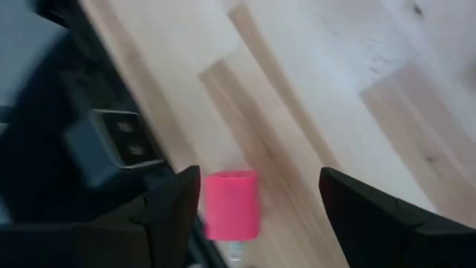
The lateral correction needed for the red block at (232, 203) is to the left.
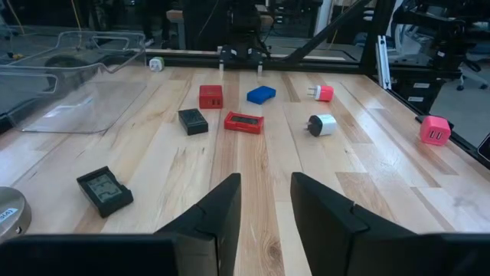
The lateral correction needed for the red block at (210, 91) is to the left.
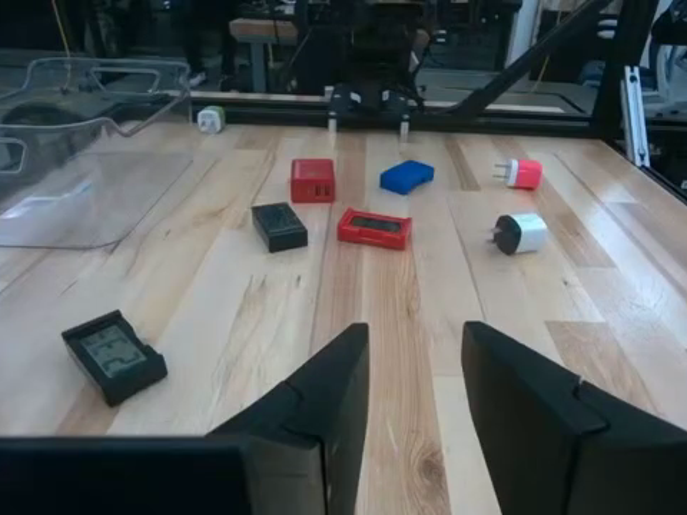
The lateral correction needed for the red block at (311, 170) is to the left.
